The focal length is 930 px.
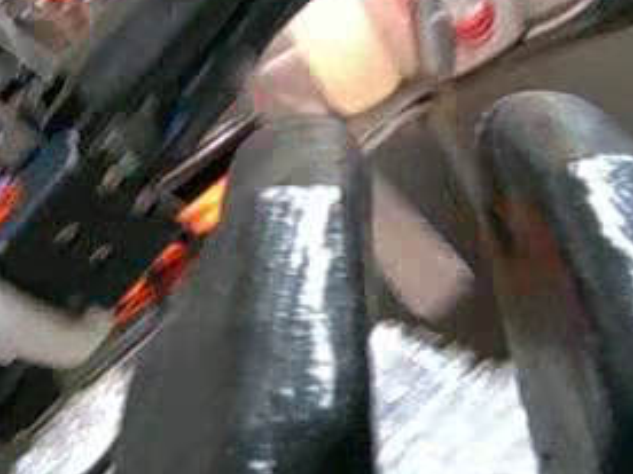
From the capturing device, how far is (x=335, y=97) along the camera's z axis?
0.82m

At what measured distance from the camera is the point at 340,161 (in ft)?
0.26

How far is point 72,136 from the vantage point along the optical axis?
21.0 cm

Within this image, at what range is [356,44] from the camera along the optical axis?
2.571 feet

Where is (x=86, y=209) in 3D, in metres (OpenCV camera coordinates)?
(-0.053, -0.007, 0.212)

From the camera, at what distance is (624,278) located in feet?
0.21

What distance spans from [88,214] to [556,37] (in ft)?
1.59

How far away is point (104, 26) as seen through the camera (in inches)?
8.16

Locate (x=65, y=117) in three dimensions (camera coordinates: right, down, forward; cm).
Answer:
(-5.7, -2.8, 21.1)

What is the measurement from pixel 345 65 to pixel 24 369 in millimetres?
603

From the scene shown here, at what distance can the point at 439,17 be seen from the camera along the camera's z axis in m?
0.53

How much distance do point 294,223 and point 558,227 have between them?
20mm

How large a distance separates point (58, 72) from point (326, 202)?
156mm

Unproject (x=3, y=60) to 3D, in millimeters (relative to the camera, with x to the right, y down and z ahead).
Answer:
(-73, -41, 213)

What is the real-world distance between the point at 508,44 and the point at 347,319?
2.090 ft

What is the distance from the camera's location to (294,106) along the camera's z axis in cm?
83.8

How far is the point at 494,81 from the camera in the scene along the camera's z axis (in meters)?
0.66
